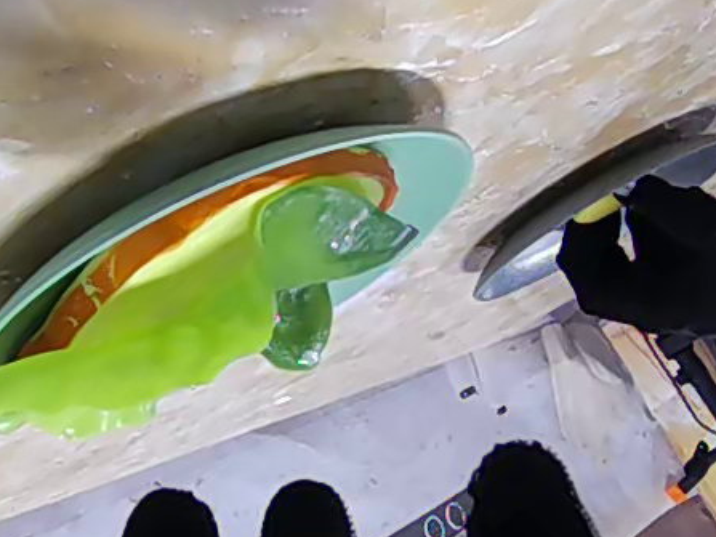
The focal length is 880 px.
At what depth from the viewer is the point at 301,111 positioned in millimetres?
250

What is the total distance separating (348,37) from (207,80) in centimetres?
3.9

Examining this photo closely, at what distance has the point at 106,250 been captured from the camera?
0.785 ft

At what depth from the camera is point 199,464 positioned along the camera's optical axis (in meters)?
0.745

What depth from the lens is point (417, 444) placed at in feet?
3.049

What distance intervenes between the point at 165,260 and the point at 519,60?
135 millimetres

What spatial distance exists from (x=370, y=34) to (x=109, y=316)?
0.360 feet

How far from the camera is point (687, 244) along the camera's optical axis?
0.464 meters

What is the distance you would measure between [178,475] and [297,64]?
56.0 centimetres

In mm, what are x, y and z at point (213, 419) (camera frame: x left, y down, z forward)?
(107, 112, 645)

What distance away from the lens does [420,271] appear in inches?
20.31

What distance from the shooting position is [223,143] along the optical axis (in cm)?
24.5

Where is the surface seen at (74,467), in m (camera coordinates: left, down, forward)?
(0.183, 0.128, 0.557)

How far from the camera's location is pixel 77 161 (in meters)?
0.218

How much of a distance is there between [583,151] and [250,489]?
1.521 ft

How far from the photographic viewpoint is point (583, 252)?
0.531 metres

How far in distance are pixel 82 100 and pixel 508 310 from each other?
71.0 centimetres

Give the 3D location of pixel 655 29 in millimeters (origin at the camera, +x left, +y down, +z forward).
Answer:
(-110, -88, 329)
